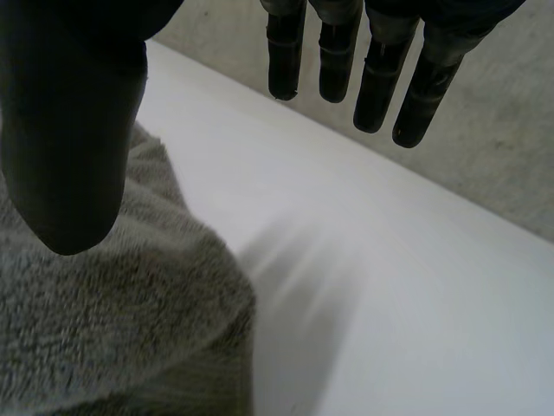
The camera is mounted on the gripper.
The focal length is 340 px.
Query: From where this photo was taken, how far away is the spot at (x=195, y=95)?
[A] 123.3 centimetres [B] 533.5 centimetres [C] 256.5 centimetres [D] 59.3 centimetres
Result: D
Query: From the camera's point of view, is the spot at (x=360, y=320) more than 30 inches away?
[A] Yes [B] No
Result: B
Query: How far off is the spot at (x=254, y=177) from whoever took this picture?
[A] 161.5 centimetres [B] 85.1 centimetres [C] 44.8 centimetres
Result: C
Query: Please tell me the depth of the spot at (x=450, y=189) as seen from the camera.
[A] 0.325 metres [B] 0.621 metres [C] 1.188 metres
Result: B
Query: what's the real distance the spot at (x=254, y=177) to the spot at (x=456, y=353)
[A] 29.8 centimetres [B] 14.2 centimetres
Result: A
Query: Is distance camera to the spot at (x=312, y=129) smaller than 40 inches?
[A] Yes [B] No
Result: A
